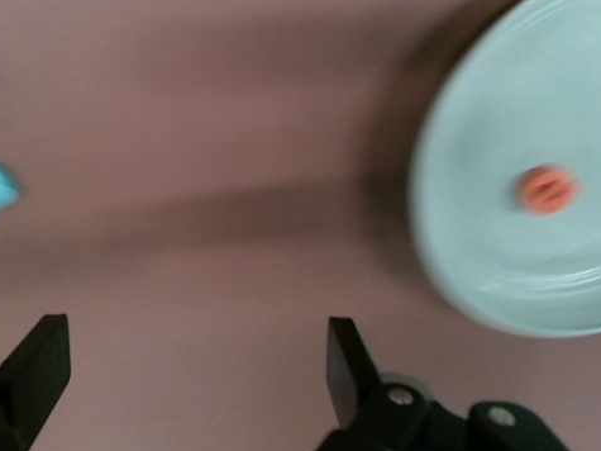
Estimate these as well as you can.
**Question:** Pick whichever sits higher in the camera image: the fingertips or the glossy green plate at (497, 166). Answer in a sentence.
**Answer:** In the camera image, the glossy green plate at (497, 166) appears higher than the fingertips.

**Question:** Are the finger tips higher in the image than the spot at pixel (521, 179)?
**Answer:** No.

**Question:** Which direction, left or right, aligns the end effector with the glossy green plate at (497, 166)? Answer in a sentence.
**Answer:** To grasp the glossy green plate at (497, 166), the jaws have to slide right.

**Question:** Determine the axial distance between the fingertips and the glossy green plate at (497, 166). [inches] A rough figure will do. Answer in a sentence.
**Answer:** Moving straight along its axis, the tool tip reaches the level of the glossy green plate at (497, 166) after 3 inches.

